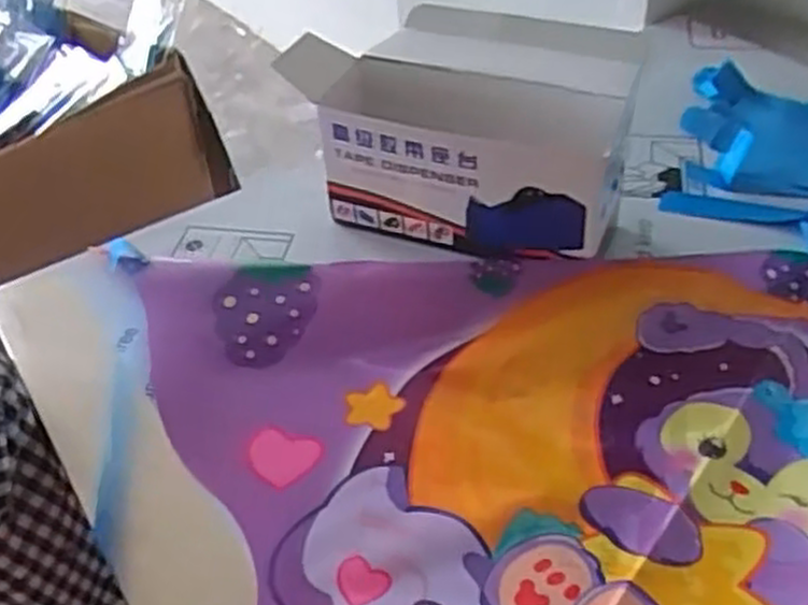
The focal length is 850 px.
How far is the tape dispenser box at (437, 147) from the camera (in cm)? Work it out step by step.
Edge pixels: (274, 66), (630, 116)
True size ~ 27.6 cm
Size in the image = sqrt((630 - 274)**2 + (116 - 66)**2) = 359 px
Depth = focal length * true size / size in the image = 850 * 27.6 / 359 = 65.3 cm
